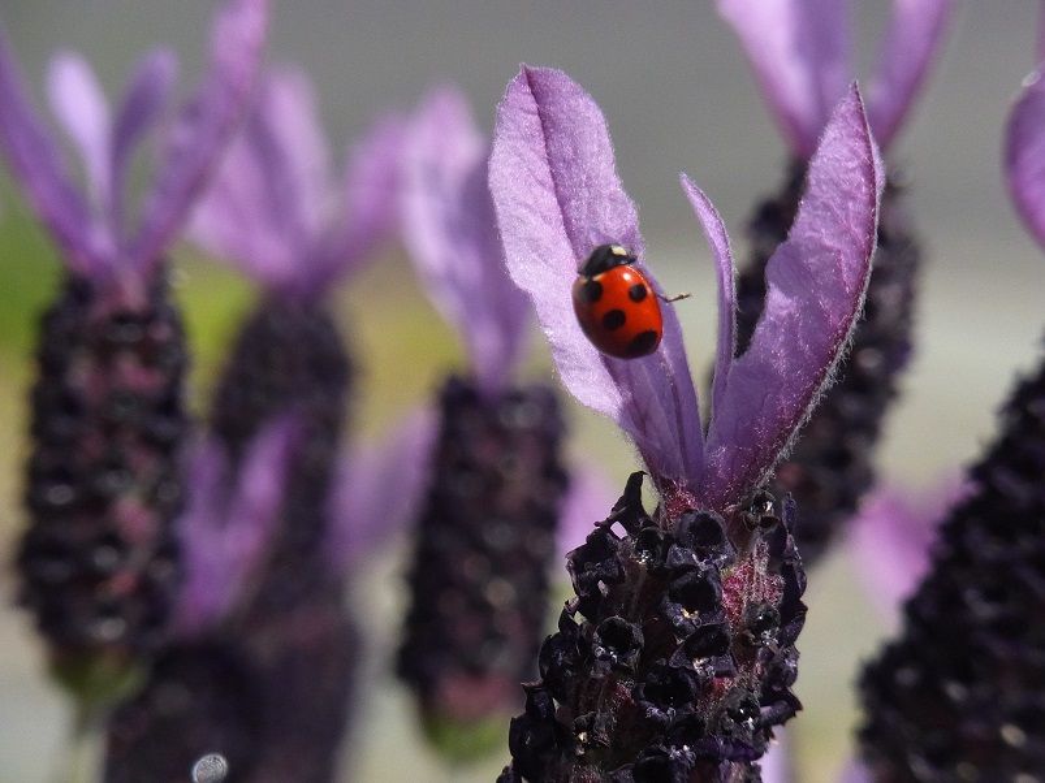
- depth of the red ladybug seen at (617,305)
Reply in plain English.
- About 13.0 centimeters.
- How long is the pink petal seen at (800,311) please? Reply in plain English.
- That's around 2.6 centimeters.
- What's the range from the camera to the pink petal seen at (800,311)? Reply in plain English.
- The depth is 13.2 centimeters.
- What's the camera depth reading for the lavender flower seen at (713,519)? Reply in plain English.
- About 13.4 centimeters.
